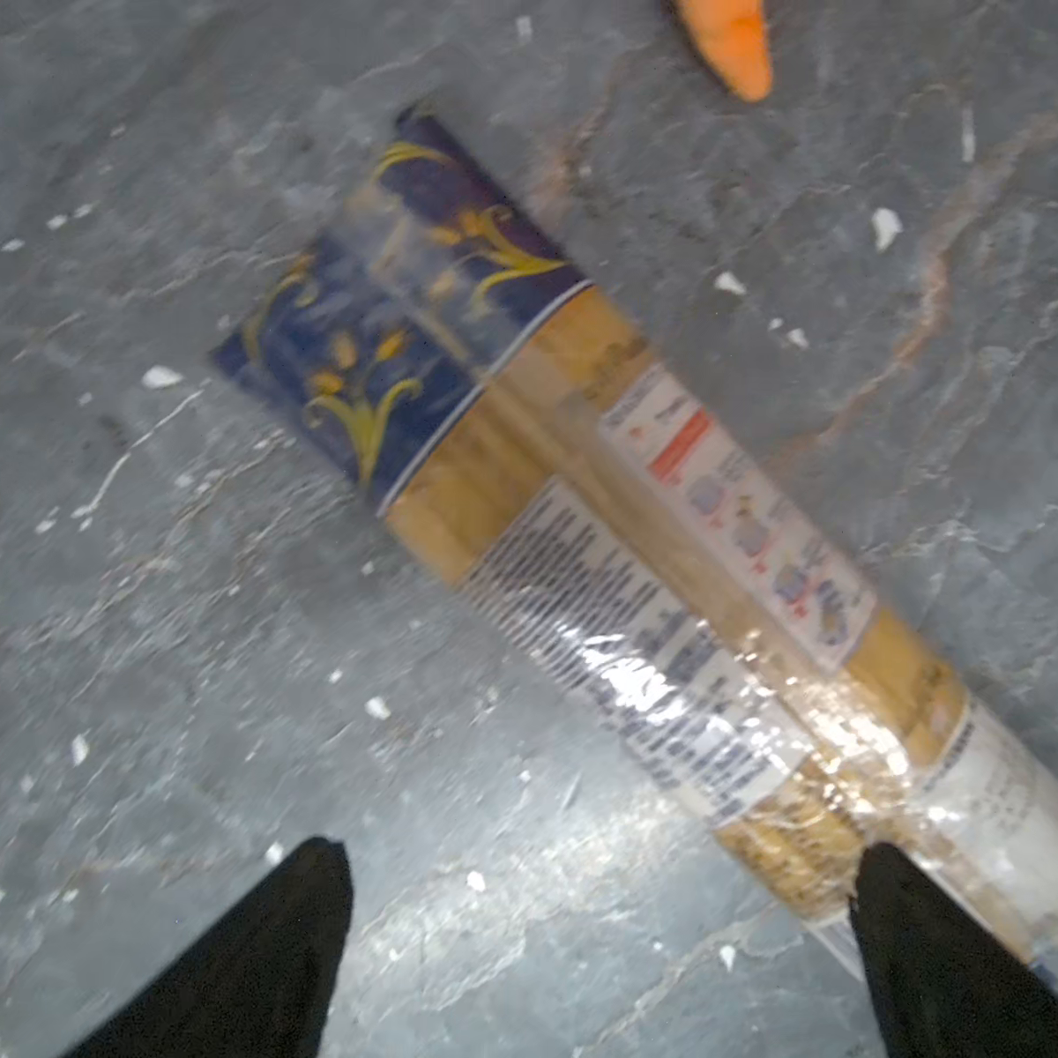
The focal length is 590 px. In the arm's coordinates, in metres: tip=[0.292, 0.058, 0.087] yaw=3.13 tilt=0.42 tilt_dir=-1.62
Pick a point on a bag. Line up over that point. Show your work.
Bag: at (618, 512)
Going straight down, the gripper lands at: (592, 697)
Error right in the picture ≈ 0.006 m
Error up in the picture ≈ 0.052 m
Picture right, in the arm's axes = (cos(yaw), sin(yaw)) = (cos(3.13), sin(3.13)) = (-1.000, 0.012)
Picture up, in the arm's axes = (-sin(yaw), cos(yaw)) = (-0.012, -1.000)
Move = error right × picture right + error up × picture up = 0.006 × (-1.000, 0.012) + 0.052 × (-0.012, -1.000) = (-0.007, -0.052) m
New position = tip + move = (0.292, 0.058) + (-0.007, -0.052) = (0.285, 0.006) m
Length of the move = √((-0.007)² + (-0.052)²) = 0.052 m
Lined up to begin with (within 0.02 m)? 0.052 ≥ 0.02, so no
